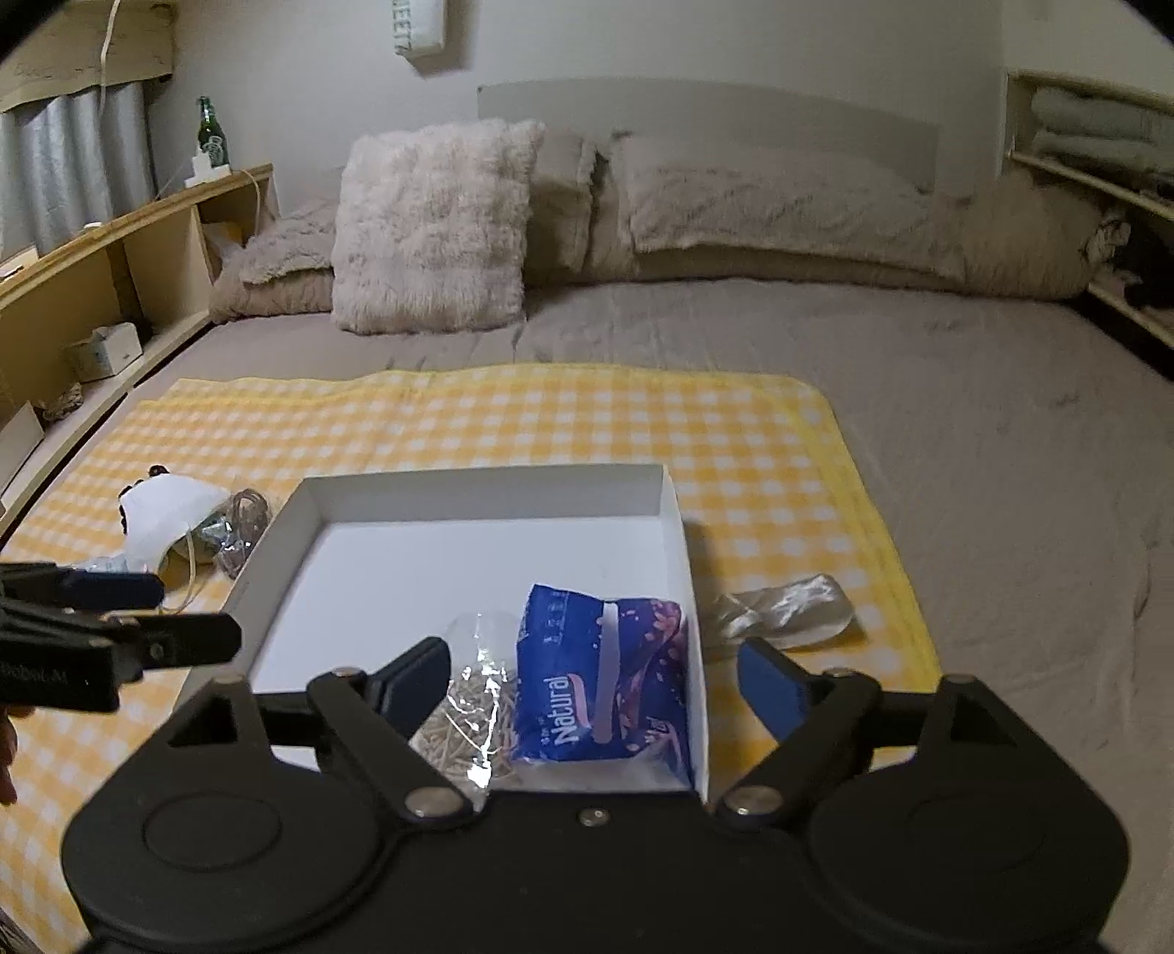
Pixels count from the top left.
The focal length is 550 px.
- Give the 3D distance separating the blue tissue pack @ column 601, row 667 and the white box @ column 368, row 564. Roughly is fine. Tell me briefly.
- About 246 millimeters, straight-line.
- What's the grasp width for the blue tissue pack @ column 601, row 667? Roughly is fine. Tell me briefly.
- It's about 90 millimeters across.
- Along the viewing direction, how far away is the blue tissue pack @ column 601, row 667? Roughly is fine. Tell me briefly.
- Roughly 257 millimeters from the viewpoint.
